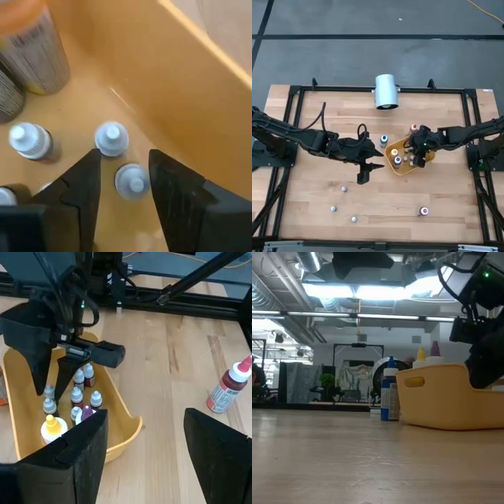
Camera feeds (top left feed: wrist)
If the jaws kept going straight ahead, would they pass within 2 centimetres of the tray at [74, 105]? no
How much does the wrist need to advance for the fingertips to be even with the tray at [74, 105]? 56 millimetres
